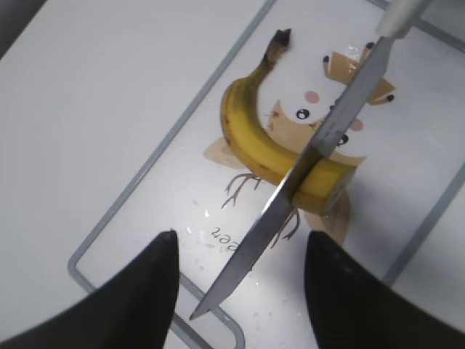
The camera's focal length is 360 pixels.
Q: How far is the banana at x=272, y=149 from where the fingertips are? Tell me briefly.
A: The banana at x=272, y=149 lies roughly 0.170 metres from the fingertips.
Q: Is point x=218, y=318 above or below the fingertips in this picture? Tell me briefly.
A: In the picture, point x=218, y=318 is below the fingertips.
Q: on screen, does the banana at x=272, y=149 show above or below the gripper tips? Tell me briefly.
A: In the picture, the banana at x=272, y=149 is above the gripper tips.
